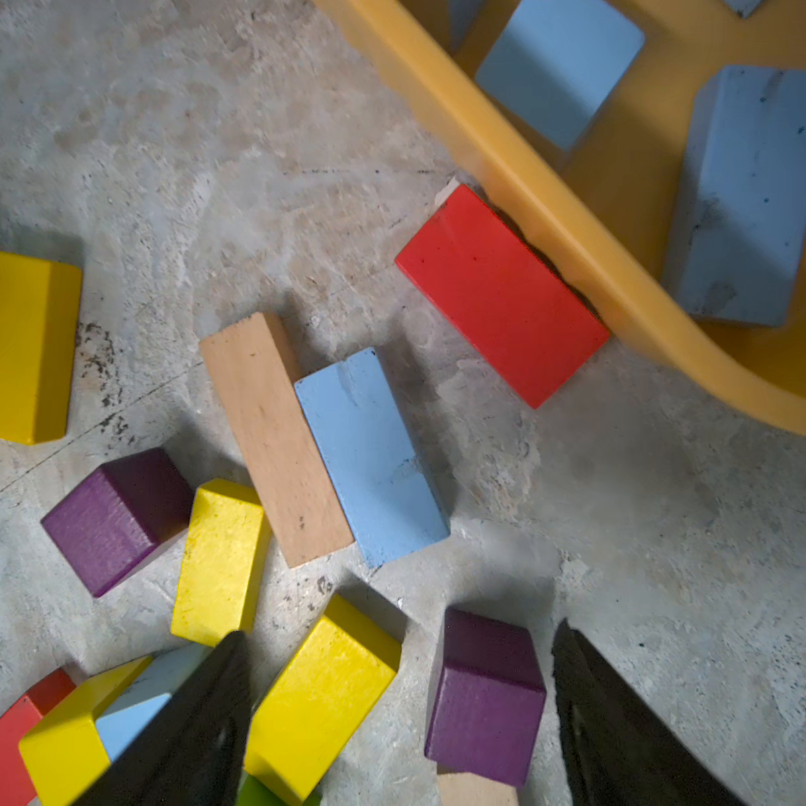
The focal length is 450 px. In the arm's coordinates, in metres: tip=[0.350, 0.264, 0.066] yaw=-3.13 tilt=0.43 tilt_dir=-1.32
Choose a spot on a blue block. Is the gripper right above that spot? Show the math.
Blue block: pixel (396, 518)
Spot straight below the gripper: (410, 564)
Gap right in the image ≈ -0.004 m
Gap up in the image ≈ 0.014 m
Image right, in the arm's axes = (cos(yaw), sin(yaw)) = (cos(-3.13), sin(-3.13)) = (-1.000, -0.012)
Image up, in the arm's axes = (-sin(yaw), cos(yaw)) = (0.012, -1.000)
Move = gap right × image right + gap up × image up = -0.004 × (-1.000, -0.012) + 0.014 × (0.012, -1.000) = (0.004, -0.014) m
New position = tip + move = (0.350, 0.264) + (0.004, -0.014) = (0.354, 0.250) m
Distance to move = √(0.004² + (-0.014)²) = 0.015 m
Lined up (within 0.02 m)? 0.015 < 0.02, so yes
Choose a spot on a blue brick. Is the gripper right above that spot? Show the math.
Blue brick: pixel (566, 48)
Spot straight below the gripper: (410, 564)
Gap right in the image ≈ 0.038 m
Gap up in the image ≈ 0.129 m
Image right, in the arm's axes = (cos(yaw), sin(yaw)) = (cos(-3.13), sin(-3.13)) = (-1.000, -0.012)
Image up, in the arm's axes = (-sin(yaw), cos(yaw)) = (0.012, -1.000)
Move = gap right × image right + gap up × image up = 0.038 × (-1.000, -0.012) + 0.129 × (0.012, -1.000) = (-0.036, -0.129) m
New position = tip + move = (0.350, 0.264) + (-0.036, -0.129) = (0.314, 0.135) m
Distance to move = √((-0.036)² + (-0.129)²) = 0.134 m
Lined up (within 0.02 m)? 0.134 ≥ 0.02, so no
